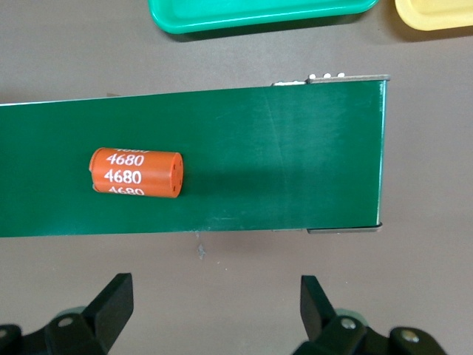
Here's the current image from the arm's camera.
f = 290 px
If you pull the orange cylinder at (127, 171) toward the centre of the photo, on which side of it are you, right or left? right
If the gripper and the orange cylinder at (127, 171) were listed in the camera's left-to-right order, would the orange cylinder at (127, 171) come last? no
